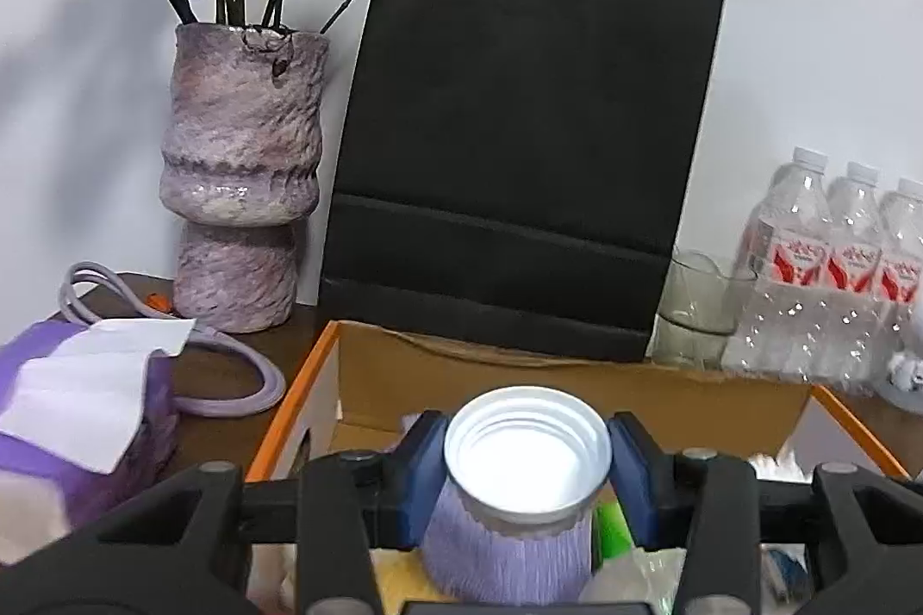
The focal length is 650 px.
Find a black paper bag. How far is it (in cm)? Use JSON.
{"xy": [522, 127], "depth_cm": 45.7}
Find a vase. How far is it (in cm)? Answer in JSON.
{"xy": [244, 142], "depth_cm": 42.8}
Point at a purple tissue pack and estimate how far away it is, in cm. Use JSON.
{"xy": [0, 496], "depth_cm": 18.6}
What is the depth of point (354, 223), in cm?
46.2
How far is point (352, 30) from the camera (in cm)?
51.5
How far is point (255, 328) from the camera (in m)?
0.496
